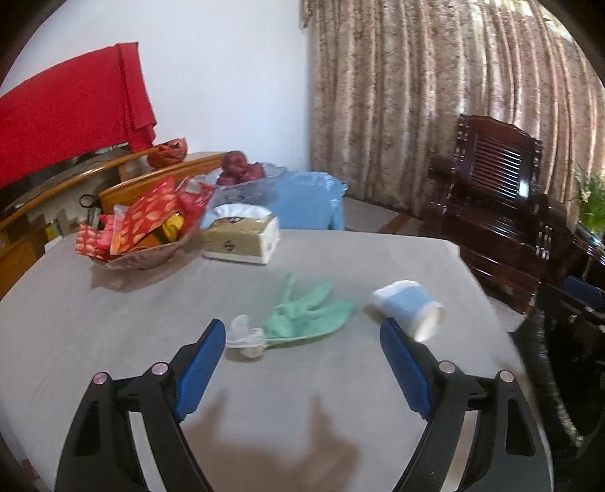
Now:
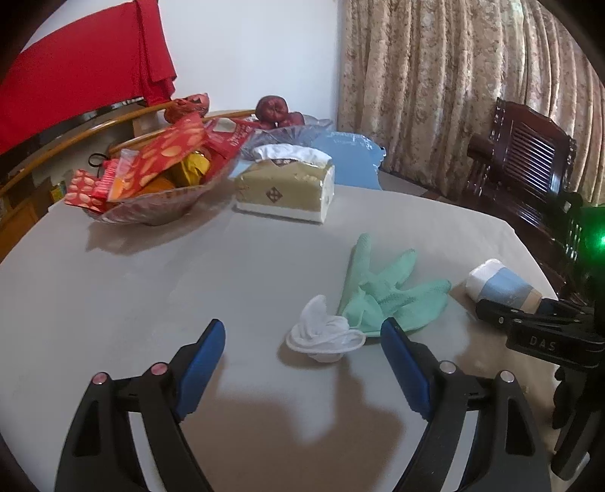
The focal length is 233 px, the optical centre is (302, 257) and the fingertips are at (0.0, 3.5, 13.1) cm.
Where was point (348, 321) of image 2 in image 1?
[264, 331]
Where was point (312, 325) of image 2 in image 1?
[238, 333]
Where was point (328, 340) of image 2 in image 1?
[245, 340]
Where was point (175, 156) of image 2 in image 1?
[157, 219]
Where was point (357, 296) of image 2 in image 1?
[272, 316]
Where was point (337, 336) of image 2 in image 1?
[250, 338]
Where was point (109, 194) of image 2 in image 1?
[111, 248]
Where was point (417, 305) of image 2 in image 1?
[321, 320]
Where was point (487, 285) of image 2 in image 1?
[388, 301]
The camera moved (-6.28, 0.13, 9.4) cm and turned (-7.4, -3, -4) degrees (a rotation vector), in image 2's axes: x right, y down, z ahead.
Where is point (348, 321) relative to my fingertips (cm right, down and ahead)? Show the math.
In image 1: (264, 331)
Lens distortion: too large to triangulate
Estimated depth ≈ 14.8 cm
Right of the camera ≈ 3.1 cm
Down from the camera ≈ 4.2 cm
From the fingertips = (right, down, depth) - fingertips = (3.1, 4.2, 14.8) - (0.0, 3.5, 13.1) = (3.1, 0.7, 1.7) cm
Would closing now pinch that exact spot? maybe
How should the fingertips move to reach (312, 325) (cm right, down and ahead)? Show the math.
In image 1: (238, 333)
Lens distortion: too large to triangulate
Estimated depth ≈ 13.0 cm
Right of the camera = (x - centre x) · depth / focal length = (312 - 302) · 13.0 / 233 = 0.6 cm
Down from the camera = (y - centre y) · depth / focal length = (325 - 257) · 13.0 / 233 = 3.8 cm
From the fingertips = (right, down, depth) - fingertips = (0.6, 3.8, 13.0) - (0.0, 3.5, 13.1) = (0.6, 0.3, -0.1) cm
Would closing now pinch that exact spot? yes
